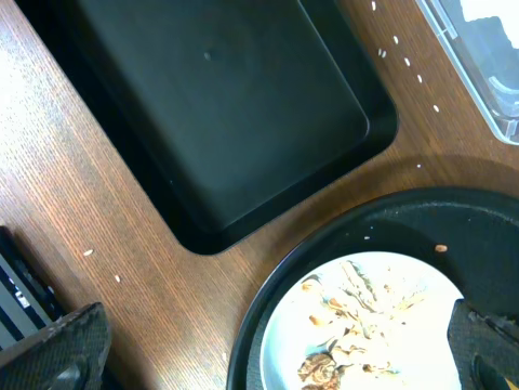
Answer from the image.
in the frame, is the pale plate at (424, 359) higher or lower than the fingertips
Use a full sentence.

In the frame, the pale plate at (424, 359) appears lower than the fingertips.

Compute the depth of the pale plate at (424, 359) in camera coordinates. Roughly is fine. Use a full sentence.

The pale plate at (424, 359) appears at a camera distance of 0.31m.

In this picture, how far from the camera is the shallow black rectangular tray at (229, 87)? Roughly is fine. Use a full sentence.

The distance from the camera to the shallow black rectangular tray at (229, 87) is 0.29m.

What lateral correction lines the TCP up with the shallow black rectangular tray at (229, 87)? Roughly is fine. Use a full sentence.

The lateral move that lines the hand up with the shallow black rectangular tray at (229, 87) is 0.04m to the left.

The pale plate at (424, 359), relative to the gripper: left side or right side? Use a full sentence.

To center on the pale plate at (424, 359), the arm must translate right.

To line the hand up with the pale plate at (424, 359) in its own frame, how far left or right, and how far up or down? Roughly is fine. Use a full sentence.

The sideways and vertical offset from the gripper's axis to the pale plate at (424, 359) is 0.13m to the right and 0.20m down.

